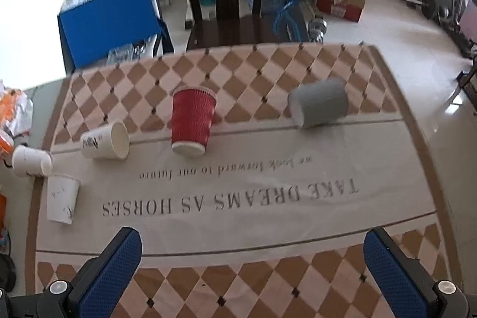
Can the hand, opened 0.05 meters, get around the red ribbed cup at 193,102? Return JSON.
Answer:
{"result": false}
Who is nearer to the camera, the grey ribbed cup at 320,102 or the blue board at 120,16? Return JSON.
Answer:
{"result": "grey ribbed cup"}
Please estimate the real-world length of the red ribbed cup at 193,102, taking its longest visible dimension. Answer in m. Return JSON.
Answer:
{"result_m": 0.127}
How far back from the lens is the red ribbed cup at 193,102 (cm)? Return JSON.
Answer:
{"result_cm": 46.6}
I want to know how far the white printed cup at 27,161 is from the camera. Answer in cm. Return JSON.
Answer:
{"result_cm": 42.1}
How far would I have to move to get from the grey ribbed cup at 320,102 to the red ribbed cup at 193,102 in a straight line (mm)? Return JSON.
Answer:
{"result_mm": 232}
